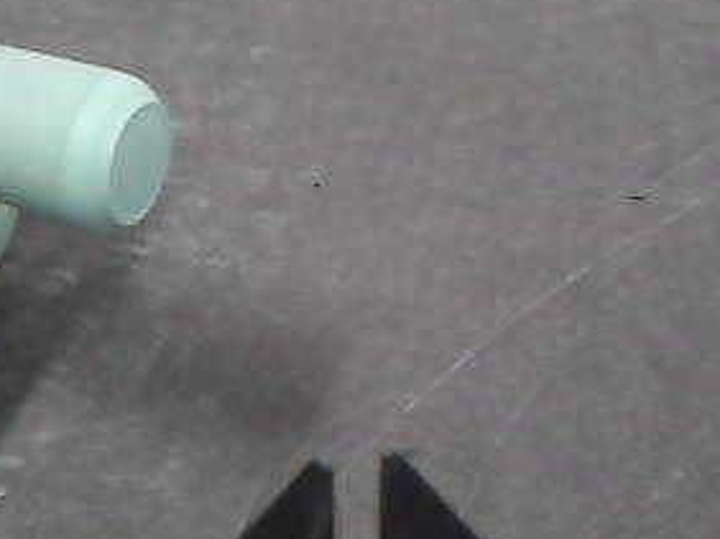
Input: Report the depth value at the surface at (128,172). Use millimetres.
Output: 220
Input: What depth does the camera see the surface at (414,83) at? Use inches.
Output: 21
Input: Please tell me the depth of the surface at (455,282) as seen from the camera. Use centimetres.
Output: 40
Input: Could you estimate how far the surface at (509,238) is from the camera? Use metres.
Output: 0.42
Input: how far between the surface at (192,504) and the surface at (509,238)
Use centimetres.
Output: 17
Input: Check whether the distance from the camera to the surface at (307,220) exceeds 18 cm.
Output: yep
